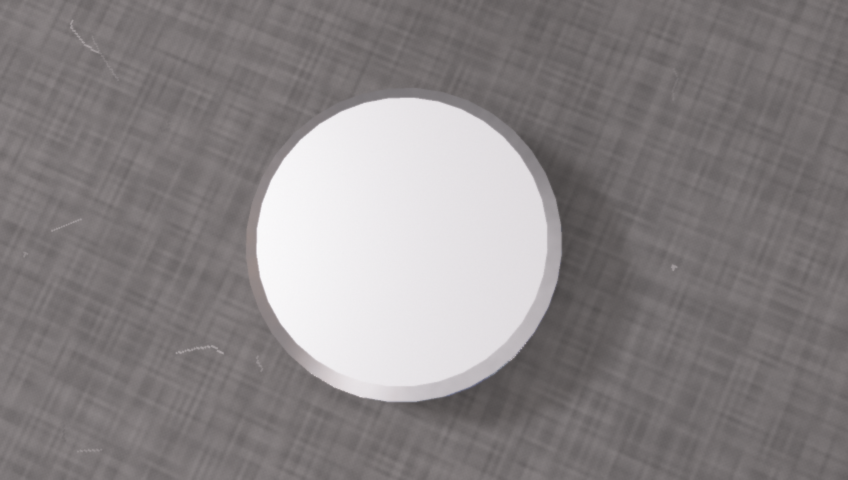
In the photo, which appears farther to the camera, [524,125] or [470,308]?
[524,125]

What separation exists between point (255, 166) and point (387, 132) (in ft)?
0.186

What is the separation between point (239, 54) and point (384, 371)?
0.116 metres

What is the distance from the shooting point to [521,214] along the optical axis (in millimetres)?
258

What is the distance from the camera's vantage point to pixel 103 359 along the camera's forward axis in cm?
29.6

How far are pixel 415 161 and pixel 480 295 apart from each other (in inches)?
1.56

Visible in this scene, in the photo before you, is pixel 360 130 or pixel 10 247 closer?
pixel 360 130

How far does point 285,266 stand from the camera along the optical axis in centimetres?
26.1

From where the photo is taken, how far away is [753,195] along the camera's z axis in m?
0.290

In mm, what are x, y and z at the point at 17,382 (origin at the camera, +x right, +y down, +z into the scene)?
(-123, 43, 297)

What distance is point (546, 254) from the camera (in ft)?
0.840

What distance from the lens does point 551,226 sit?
0.258 metres

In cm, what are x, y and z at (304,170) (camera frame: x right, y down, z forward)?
(-3.2, -1.9, 26.4)

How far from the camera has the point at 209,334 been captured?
29.5cm

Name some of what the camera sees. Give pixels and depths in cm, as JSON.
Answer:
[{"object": "can", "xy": [403, 245], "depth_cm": 25.9}]

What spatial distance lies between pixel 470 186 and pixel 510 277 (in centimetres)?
2.6

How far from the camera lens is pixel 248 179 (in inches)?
11.85

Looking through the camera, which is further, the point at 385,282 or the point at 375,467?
the point at 375,467
